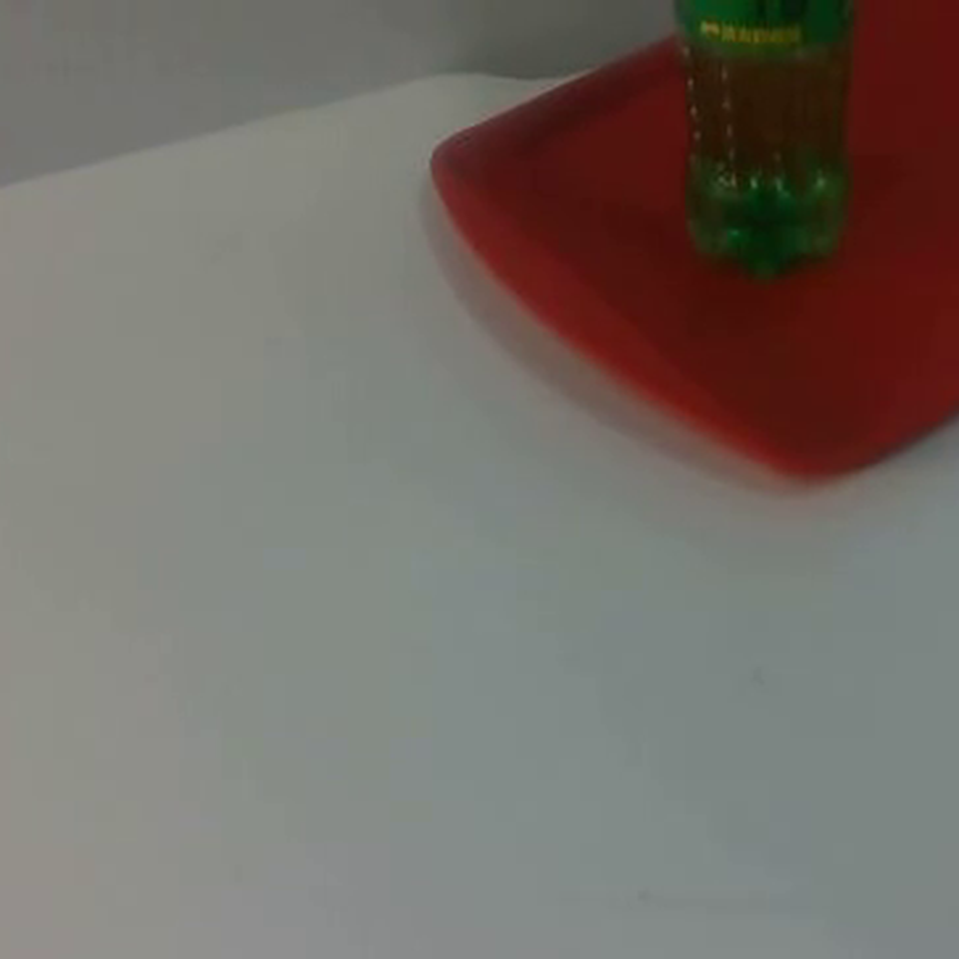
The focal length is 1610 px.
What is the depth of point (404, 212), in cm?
68.1
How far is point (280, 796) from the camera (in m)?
0.487
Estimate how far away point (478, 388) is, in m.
0.605
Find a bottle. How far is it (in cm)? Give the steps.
Position in the image: (767, 64)
Edges: (691, 138), (844, 138)
Size in pixels = 844 − 691 = 153 px
Physical size ≈ 5.7 cm
Distance = focal length × physical size / size in pixels = 1610 × 5.7 / 153 = 60.0 cm
